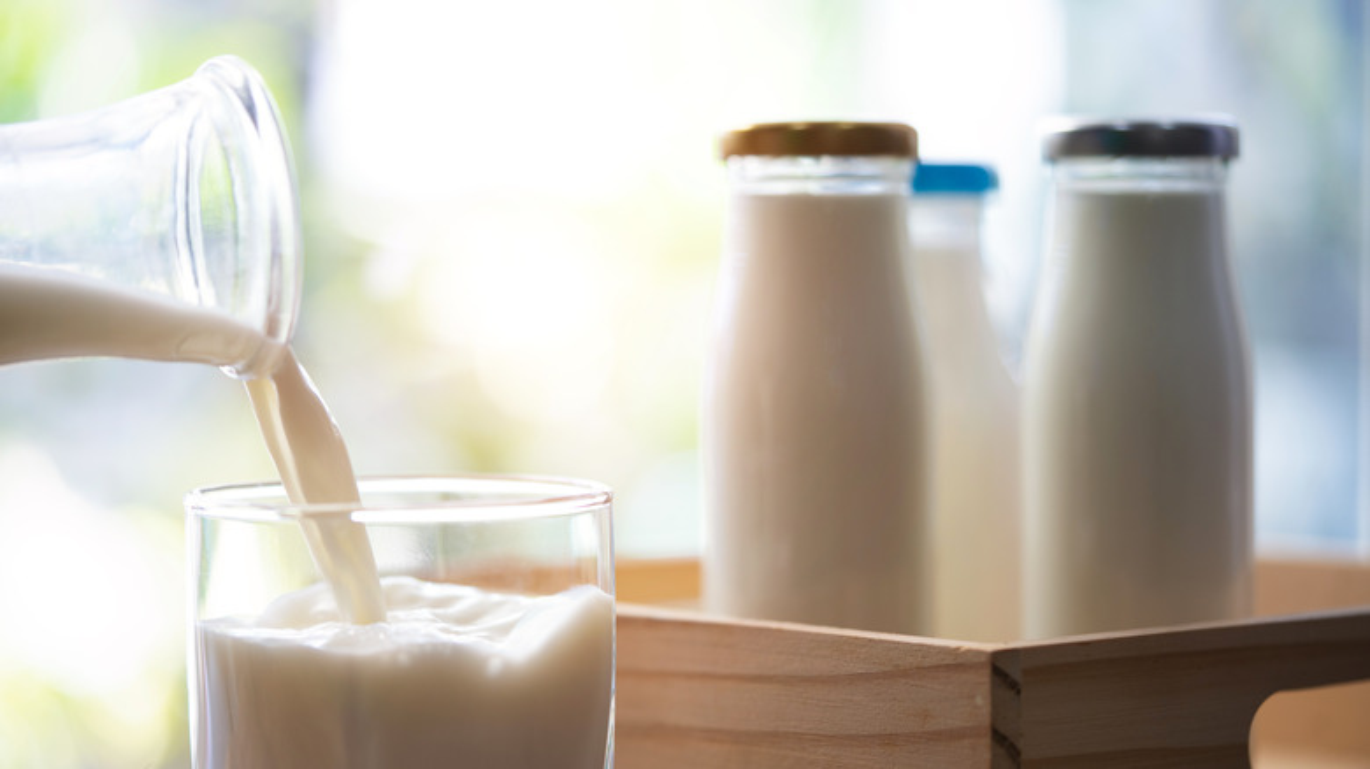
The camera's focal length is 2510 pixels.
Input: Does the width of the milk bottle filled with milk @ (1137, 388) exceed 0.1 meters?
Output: no
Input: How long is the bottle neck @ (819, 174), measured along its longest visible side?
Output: ~0.045 meters
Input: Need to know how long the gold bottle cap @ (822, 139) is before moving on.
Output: ~0.047 meters
